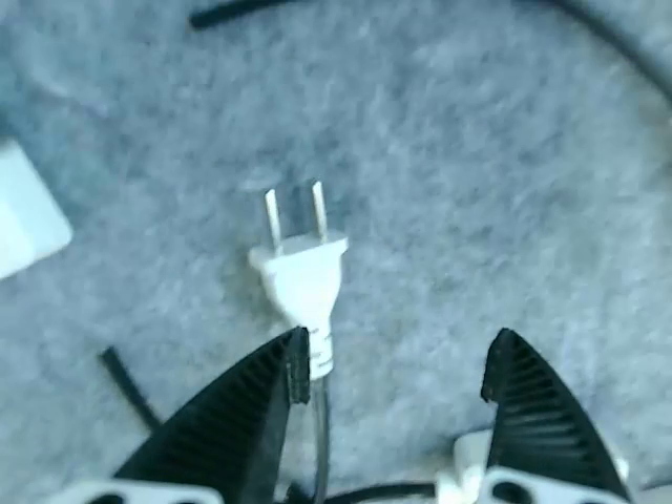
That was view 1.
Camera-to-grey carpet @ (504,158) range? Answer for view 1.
~13.0 centimeters.
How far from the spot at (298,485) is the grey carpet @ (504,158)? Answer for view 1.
~12.7 centimeters.
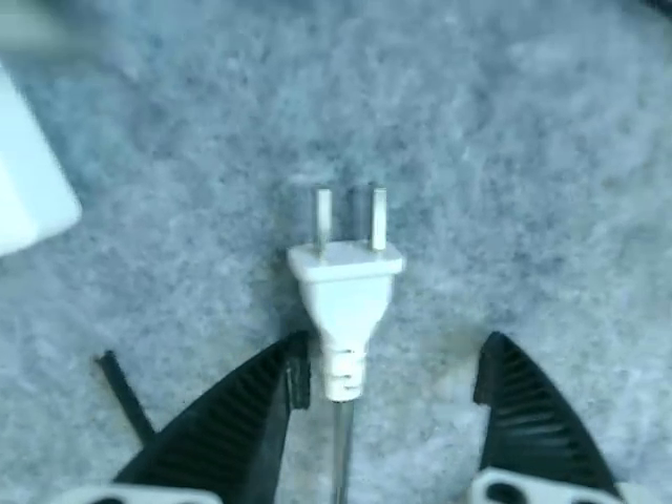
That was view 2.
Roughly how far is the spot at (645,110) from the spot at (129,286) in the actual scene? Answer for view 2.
~13.0 centimeters.
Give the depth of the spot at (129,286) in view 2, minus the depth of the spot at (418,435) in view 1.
-4.3 centimeters.
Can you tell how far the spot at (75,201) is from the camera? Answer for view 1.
~12.7 centimeters.
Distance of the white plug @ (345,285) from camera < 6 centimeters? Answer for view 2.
No.
